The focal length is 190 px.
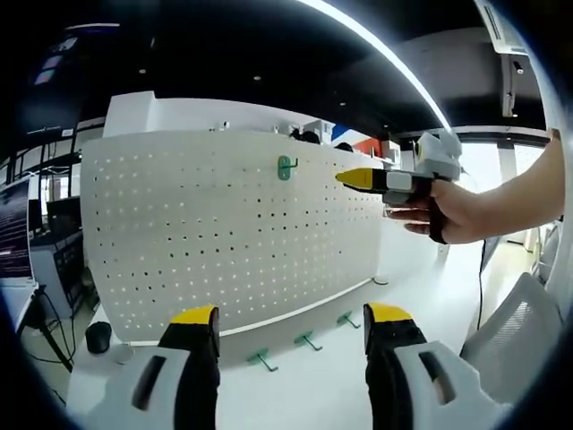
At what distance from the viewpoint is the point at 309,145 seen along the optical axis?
1.184ft

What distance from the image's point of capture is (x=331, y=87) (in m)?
2.394

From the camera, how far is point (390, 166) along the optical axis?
395.5 cm

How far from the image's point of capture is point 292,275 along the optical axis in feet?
1.240

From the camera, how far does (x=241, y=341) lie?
294 mm

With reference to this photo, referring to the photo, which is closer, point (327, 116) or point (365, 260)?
point (365, 260)

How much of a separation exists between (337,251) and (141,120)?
9.154 feet

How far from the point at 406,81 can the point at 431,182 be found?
3.247 m

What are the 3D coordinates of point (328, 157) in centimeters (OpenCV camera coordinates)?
(8.3, -13.4, 39.1)

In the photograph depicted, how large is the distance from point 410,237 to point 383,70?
2.496 meters

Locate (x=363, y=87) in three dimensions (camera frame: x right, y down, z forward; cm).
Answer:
(120.1, -212.7, 234.8)

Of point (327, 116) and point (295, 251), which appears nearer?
point (295, 251)

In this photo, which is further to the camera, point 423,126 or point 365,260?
point 423,126

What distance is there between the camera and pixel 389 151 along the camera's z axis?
13.483 ft

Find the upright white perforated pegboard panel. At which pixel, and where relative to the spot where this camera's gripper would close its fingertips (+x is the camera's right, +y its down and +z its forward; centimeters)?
(206, 233), offset (-12.9, -2.8, 15.5)

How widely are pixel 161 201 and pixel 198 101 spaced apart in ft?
9.527

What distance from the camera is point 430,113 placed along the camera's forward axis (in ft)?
9.050

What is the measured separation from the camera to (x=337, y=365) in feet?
0.773
